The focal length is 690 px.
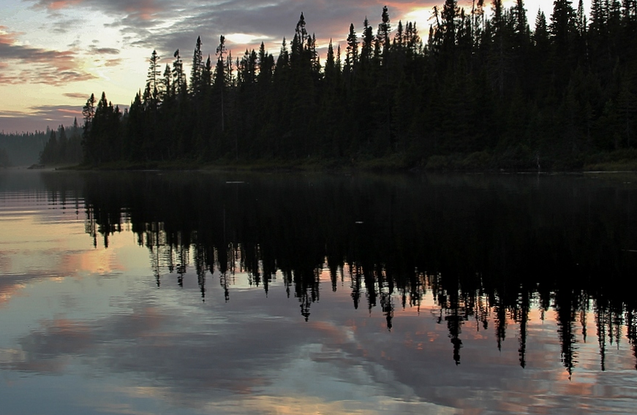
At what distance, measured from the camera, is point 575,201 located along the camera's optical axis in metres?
34.9

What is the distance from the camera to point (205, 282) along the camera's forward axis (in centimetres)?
1480

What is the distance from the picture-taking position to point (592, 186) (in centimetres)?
4881

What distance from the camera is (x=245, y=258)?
18.0m

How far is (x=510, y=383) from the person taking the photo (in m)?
8.04

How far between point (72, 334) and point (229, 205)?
25.7m

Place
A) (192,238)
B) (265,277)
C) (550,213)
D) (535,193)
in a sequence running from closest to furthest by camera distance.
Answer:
(265,277)
(192,238)
(550,213)
(535,193)

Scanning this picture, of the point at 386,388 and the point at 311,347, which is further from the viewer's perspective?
the point at 311,347

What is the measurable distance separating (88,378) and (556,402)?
535 cm

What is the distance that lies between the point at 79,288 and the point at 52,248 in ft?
23.1

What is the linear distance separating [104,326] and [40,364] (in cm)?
201

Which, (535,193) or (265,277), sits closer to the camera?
(265,277)

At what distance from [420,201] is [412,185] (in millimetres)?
19078

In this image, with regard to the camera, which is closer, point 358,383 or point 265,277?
point 358,383

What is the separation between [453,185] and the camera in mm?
54219

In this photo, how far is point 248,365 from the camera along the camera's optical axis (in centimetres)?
882

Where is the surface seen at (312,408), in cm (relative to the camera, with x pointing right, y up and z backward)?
(-6, -211, -730)

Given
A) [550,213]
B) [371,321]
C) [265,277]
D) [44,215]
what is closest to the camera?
[371,321]

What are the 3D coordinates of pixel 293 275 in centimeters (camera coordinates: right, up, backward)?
(-56, -152, -1536)

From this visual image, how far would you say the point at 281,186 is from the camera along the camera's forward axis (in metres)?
56.6

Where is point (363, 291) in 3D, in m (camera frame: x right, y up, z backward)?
(0.86, -1.63, -13.46)

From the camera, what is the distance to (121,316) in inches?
455

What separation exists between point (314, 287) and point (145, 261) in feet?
19.0
